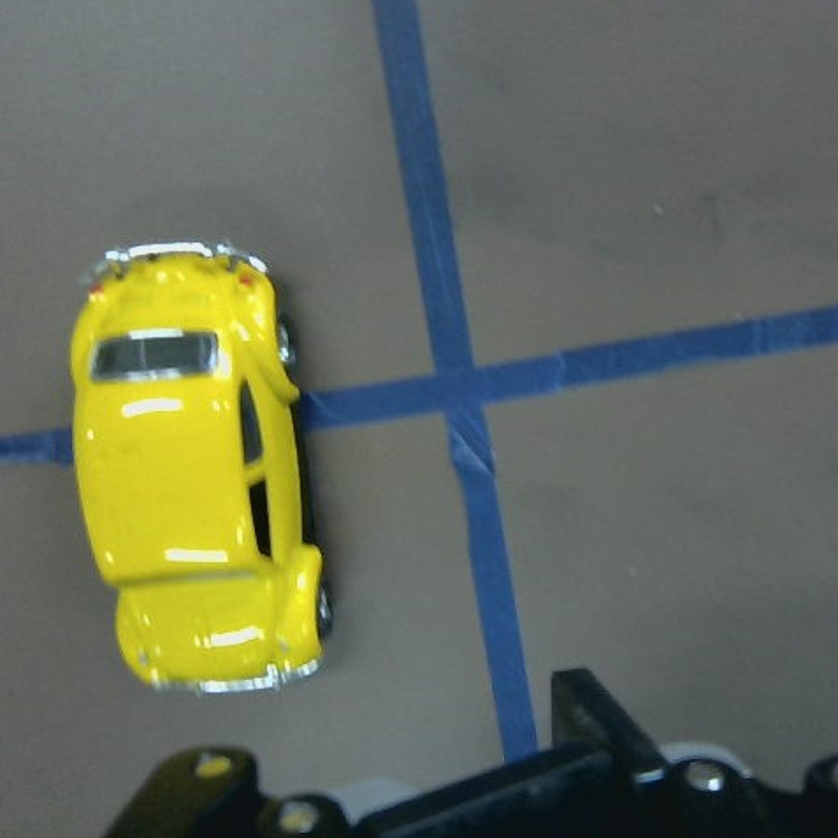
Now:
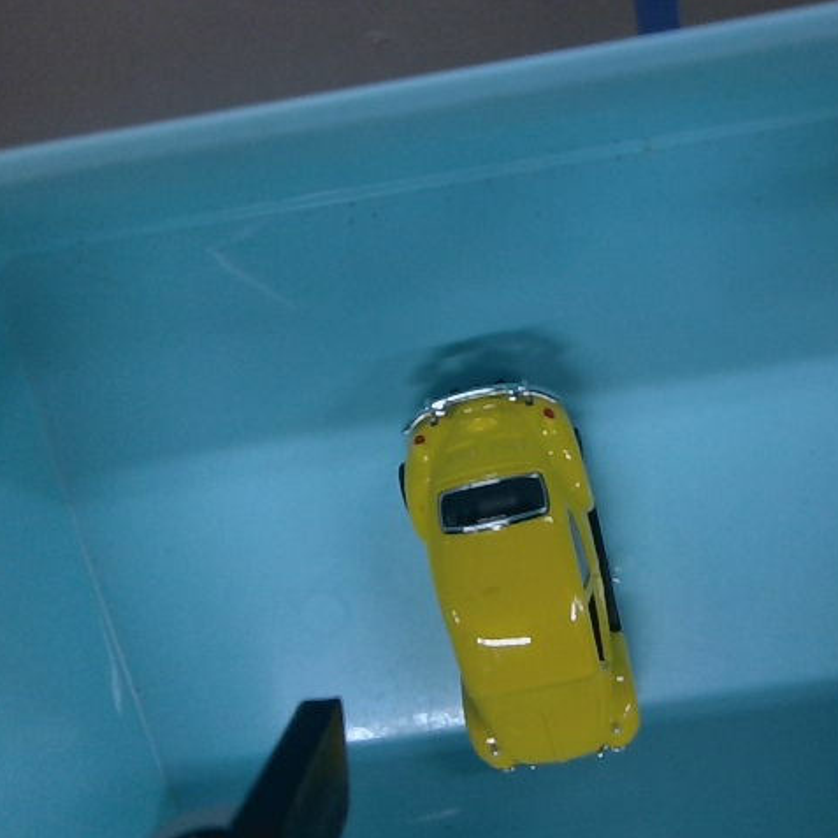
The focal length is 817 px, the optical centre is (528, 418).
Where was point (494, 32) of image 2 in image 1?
out of view
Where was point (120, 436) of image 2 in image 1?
out of view
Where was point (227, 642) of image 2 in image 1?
out of view
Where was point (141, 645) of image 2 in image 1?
out of view
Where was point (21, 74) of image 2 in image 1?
out of view
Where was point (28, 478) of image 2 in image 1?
out of view
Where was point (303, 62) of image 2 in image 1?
out of view
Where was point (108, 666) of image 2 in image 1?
out of view
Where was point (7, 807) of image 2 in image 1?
out of view
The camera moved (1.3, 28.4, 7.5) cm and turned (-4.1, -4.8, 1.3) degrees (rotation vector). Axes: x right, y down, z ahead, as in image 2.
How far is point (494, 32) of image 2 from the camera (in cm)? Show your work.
In image 1: out of view, so can't triangulate
Estimated depth ≈ 19.2 cm
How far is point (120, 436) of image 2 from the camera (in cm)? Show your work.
In image 1: out of view, so can't triangulate
Estimated depth ≈ 22.1 cm
